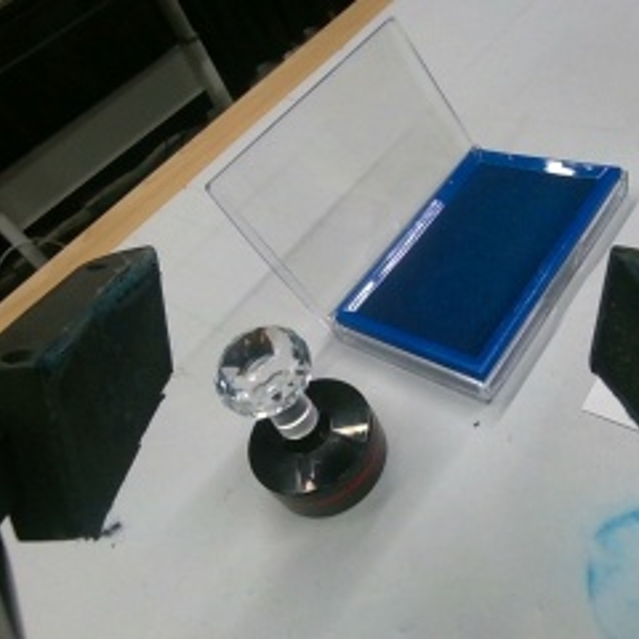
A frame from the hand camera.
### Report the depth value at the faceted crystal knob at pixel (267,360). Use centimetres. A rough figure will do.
19

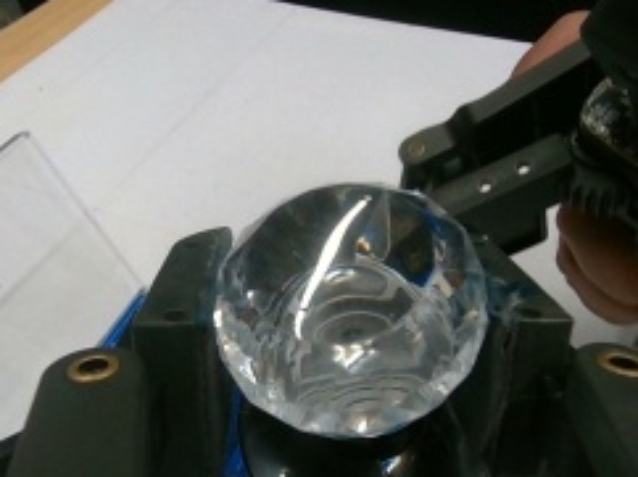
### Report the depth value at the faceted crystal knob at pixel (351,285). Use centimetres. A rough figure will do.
9

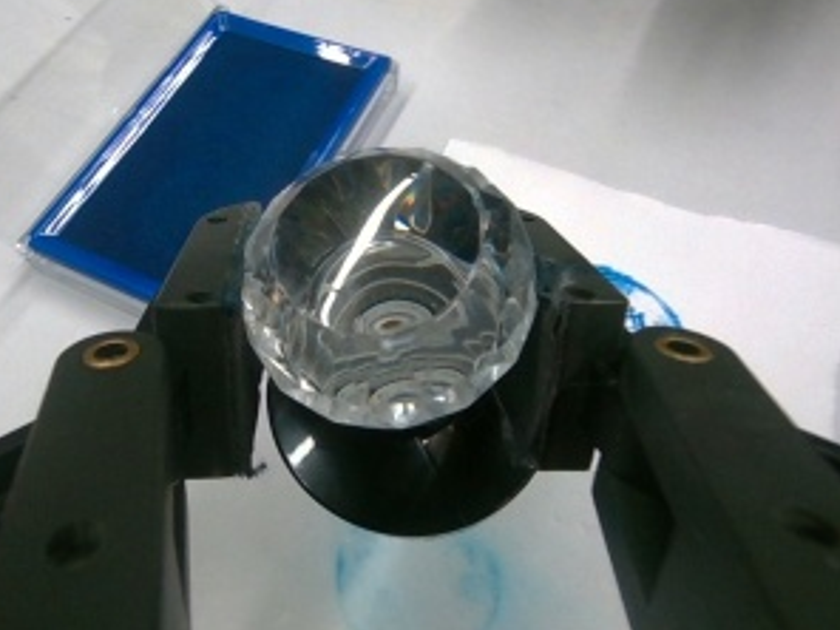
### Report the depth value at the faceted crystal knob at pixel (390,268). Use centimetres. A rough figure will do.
10

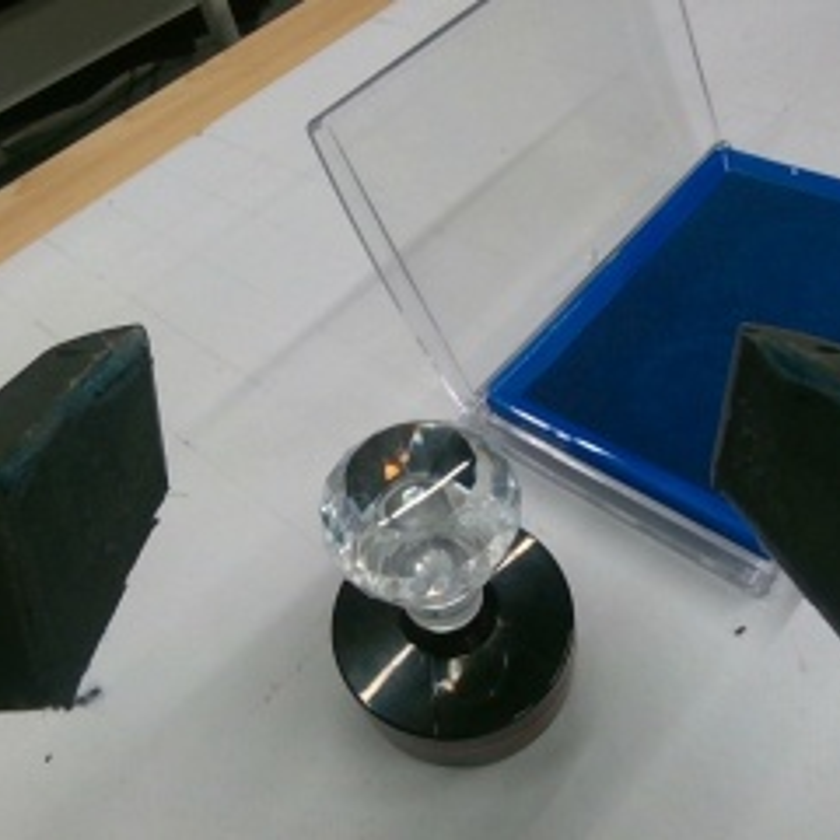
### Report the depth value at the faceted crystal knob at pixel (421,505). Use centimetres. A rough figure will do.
13

